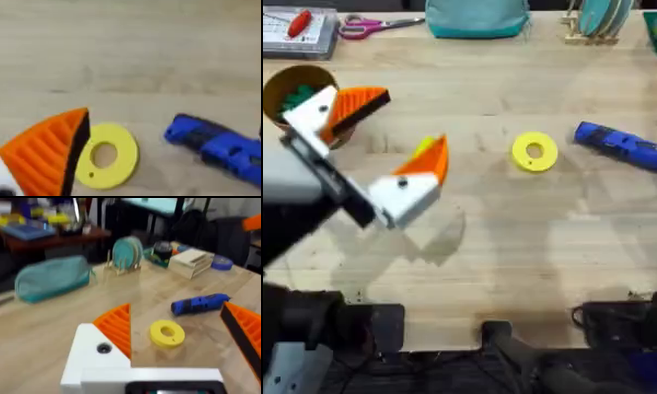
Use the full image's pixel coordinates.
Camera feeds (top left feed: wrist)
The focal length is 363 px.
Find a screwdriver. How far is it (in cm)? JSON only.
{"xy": [224, 149], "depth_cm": 44.5}
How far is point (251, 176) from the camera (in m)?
0.43
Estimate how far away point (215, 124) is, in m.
0.47
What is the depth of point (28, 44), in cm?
59.1
